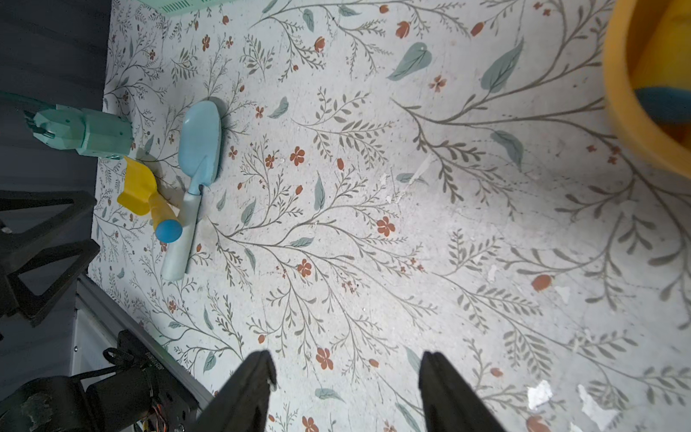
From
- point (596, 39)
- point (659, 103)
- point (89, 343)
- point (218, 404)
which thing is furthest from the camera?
point (89, 343)

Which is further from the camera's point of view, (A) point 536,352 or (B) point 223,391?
(A) point 536,352

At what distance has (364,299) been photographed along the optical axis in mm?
235

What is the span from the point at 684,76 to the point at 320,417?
11.89 inches

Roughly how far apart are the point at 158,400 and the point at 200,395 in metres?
0.08

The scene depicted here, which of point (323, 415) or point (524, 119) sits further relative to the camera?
point (323, 415)

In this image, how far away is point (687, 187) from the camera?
0.14 m

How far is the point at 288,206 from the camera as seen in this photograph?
275mm

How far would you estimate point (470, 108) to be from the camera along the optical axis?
187 millimetres

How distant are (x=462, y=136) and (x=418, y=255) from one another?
3.26 inches

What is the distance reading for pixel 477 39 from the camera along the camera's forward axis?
0.18 m

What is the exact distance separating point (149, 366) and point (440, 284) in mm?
413

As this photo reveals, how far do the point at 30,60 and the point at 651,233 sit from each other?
2.437 feet

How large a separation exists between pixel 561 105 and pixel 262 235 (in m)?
0.26

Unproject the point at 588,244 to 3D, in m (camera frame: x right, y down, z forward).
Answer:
(0.134, 0.015, 0.158)

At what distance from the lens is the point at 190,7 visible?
34.1 cm

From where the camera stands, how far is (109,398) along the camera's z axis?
360 mm

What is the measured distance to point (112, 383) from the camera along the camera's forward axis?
0.37m

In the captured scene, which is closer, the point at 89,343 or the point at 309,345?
the point at 309,345

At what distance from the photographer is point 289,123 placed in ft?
0.89

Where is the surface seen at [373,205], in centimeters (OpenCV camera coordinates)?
(2.2, -0.8, 22.8)

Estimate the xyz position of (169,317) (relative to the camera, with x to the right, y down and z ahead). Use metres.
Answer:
(-0.235, 0.125, 0.393)

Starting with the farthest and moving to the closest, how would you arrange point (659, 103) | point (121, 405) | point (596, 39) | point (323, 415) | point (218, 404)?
point (121, 405) > point (323, 415) > point (596, 39) > point (659, 103) > point (218, 404)
